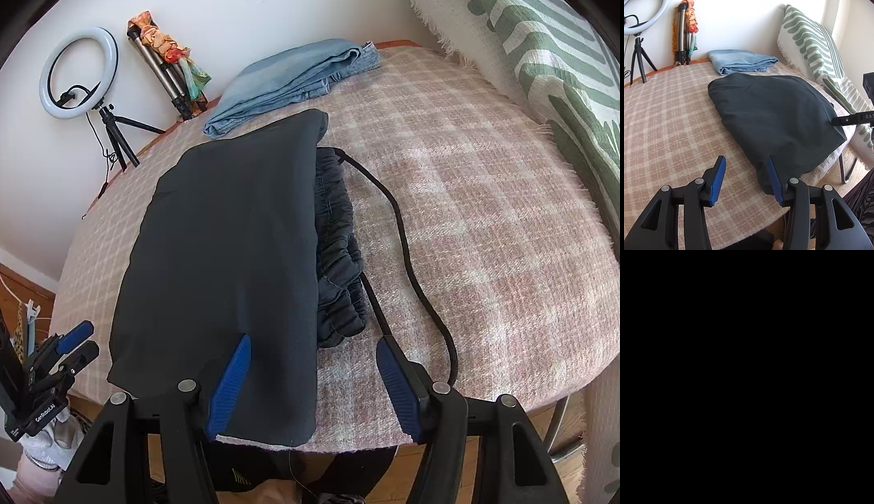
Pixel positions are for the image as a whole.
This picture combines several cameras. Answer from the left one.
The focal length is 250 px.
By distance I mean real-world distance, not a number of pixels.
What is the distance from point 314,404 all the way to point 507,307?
0.432ft

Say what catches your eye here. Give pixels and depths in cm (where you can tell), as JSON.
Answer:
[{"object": "gathered waistband", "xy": [338, 257], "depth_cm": 13.5}, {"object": "black cable", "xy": [404, 243]}]

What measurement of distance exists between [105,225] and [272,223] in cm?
50.2

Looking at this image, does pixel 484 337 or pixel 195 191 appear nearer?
pixel 484 337

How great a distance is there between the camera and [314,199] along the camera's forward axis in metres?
0.163

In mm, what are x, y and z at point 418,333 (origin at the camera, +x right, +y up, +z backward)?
(65, -48, -135)

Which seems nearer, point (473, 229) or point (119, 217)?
point (473, 229)

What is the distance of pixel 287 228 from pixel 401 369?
0.099 metres

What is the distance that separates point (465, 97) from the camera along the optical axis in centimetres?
22.3

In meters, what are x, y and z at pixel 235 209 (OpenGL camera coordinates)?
(-0.055, 0.032, -0.177)

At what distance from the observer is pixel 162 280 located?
182mm

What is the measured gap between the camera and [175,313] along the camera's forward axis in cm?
15.9

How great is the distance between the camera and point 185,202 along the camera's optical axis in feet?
0.713

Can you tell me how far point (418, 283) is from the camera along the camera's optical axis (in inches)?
5.87

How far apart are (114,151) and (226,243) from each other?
2.221ft

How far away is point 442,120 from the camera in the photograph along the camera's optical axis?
0.696 ft

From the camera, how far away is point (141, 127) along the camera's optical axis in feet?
1.613

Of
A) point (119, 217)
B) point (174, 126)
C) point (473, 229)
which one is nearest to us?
point (473, 229)
